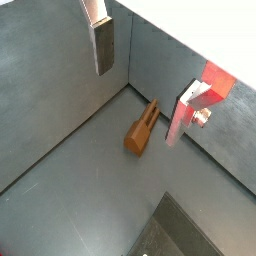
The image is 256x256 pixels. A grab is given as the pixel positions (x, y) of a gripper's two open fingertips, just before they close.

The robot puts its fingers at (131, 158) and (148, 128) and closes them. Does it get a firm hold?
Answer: Yes

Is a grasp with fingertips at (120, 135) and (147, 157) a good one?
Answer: Yes

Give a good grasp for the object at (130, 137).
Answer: [[124, 131], [149, 149]]

